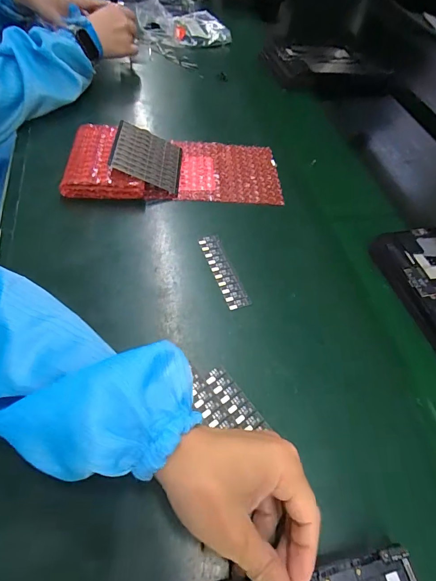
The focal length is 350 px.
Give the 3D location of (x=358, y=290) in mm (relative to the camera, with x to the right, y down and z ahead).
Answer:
(160, -1, 402)

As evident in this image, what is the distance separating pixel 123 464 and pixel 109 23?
0.650 metres

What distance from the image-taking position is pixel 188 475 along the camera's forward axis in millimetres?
208

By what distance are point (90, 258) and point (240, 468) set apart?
0.261 metres

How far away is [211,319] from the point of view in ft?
1.142

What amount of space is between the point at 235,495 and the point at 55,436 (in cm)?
11.0

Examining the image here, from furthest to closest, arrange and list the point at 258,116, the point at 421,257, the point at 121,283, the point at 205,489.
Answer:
the point at 258,116, the point at 421,257, the point at 121,283, the point at 205,489

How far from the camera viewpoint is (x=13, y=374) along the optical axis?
23.6 cm

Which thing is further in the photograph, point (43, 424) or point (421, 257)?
point (421, 257)

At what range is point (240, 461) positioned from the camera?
215 millimetres

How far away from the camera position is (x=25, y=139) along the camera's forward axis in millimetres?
469

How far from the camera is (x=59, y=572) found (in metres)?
0.241

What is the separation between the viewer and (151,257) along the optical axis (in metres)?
0.380

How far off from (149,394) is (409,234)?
363 mm

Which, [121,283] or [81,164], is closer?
[121,283]

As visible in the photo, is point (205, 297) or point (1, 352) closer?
point (1, 352)

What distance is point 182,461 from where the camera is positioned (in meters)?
0.211

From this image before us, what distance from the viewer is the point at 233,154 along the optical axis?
0.488 m

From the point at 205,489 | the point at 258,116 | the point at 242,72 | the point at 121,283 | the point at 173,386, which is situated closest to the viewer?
the point at 205,489

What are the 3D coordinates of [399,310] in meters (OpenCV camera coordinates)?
(0.203, 0.022, 0.396)

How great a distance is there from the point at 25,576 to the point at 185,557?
3.98 inches

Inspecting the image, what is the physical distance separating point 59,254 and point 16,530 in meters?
0.241

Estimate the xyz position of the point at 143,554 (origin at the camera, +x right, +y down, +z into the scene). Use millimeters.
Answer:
(-51, 180, 253)
